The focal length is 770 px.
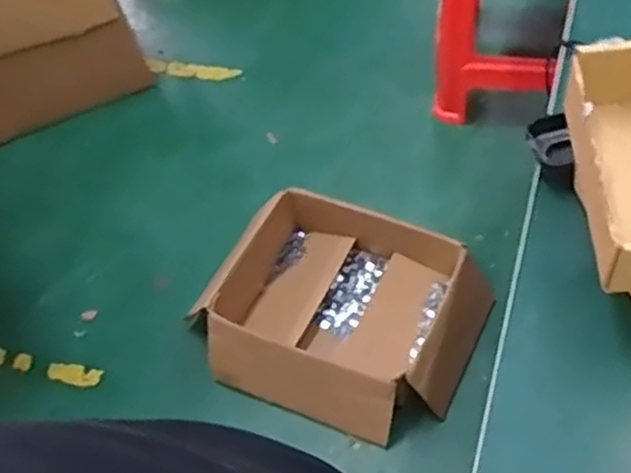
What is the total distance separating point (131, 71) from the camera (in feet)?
5.79

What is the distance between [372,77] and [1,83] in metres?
0.75

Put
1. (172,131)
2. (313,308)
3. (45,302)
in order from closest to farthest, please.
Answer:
(313,308)
(45,302)
(172,131)

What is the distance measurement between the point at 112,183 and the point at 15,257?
225 mm

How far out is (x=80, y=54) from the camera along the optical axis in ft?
5.52

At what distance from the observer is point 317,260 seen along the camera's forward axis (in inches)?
56.64

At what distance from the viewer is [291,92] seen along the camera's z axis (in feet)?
6.01

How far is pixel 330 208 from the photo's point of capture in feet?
4.69

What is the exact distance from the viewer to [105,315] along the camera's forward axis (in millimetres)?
1446

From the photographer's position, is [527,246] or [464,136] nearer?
[527,246]

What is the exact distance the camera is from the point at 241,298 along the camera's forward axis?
1388 millimetres

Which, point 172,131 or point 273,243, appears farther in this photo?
point 172,131

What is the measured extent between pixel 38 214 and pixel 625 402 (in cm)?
135.1

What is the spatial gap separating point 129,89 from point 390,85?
563 mm

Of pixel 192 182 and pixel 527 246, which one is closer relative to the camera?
pixel 527 246

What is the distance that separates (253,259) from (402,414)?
0.39 m

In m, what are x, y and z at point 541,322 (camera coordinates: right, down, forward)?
(0.160, 0.060, 0.521)

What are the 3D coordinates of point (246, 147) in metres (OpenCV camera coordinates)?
(-0.132, -0.180, 1.684)

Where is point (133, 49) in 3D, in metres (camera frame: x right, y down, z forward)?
(-0.357, -0.379, 1.731)

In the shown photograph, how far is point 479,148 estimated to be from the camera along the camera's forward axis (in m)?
1.57

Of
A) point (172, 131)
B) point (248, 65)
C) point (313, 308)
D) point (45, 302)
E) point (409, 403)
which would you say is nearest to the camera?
point (409, 403)

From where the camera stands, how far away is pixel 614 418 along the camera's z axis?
0.47 meters

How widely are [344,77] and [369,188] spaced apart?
41.4 cm
